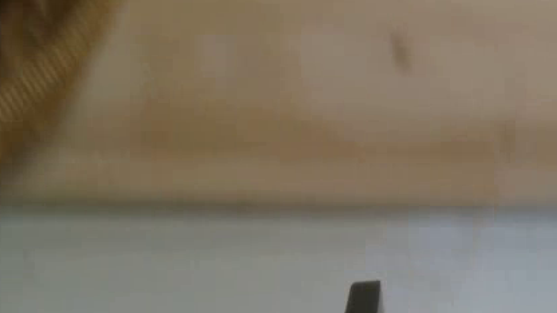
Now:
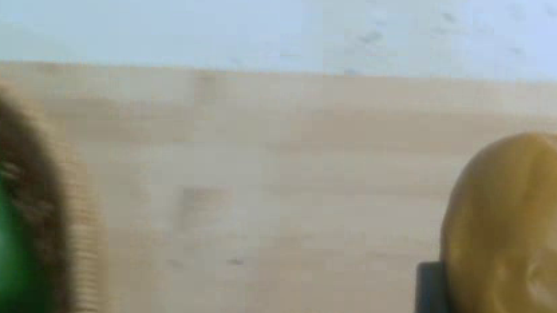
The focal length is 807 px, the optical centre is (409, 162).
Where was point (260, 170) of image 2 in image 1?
out of view
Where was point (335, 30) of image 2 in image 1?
out of view
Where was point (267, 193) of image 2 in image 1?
out of view
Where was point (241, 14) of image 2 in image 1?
out of view
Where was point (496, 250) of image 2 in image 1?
out of view
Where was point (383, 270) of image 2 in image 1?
out of view
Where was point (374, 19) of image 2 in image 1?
out of view
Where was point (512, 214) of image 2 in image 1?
out of view
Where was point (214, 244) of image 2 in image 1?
out of view
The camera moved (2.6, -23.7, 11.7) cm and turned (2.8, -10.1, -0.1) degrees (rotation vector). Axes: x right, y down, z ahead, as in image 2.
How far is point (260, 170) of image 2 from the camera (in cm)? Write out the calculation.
Same point in image 1: out of view, so can't triangulate
Estimated depth ~ 40.1 cm
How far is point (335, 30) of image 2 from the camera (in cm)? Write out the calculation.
Same point in image 1: out of view, so can't triangulate
Estimated depth ~ 45.5 cm
